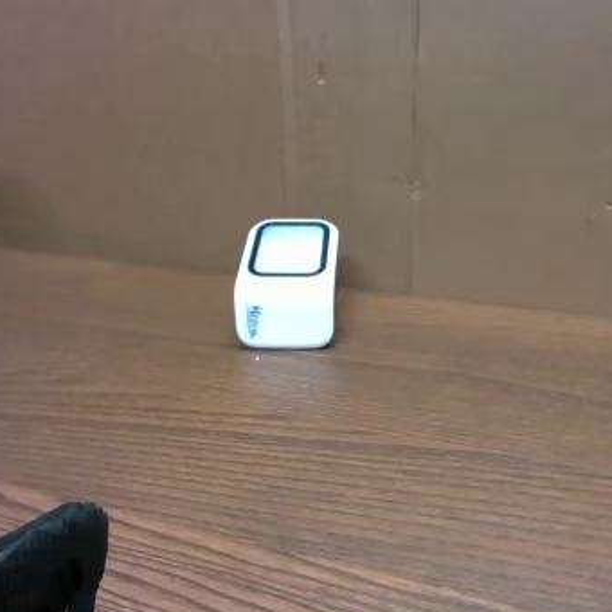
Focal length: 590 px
**Question:** How far does the hand have to reach forward to get level with the scanner at (288, 285)? In inches, please.
**Answer:** Around 16.3 in.

**Question:** The scanner at (288, 285) sideways from the fingers: how far? In inches, please.
**Answer:** Left by 3.5 in.

